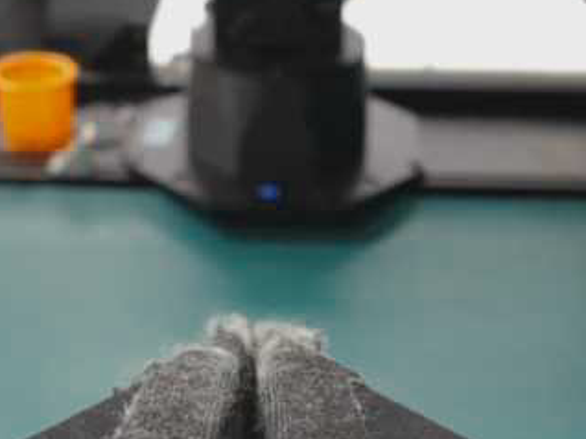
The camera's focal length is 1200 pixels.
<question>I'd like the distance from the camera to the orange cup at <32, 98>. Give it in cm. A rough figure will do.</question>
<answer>81</answer>
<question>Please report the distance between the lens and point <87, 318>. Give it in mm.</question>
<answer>664</answer>
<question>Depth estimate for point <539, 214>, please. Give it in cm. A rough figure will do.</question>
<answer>78</answer>
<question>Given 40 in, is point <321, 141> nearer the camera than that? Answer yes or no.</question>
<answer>yes</answer>
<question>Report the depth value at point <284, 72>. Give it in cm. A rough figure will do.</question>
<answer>72</answer>
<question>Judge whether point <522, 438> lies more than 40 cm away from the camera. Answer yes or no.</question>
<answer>yes</answer>
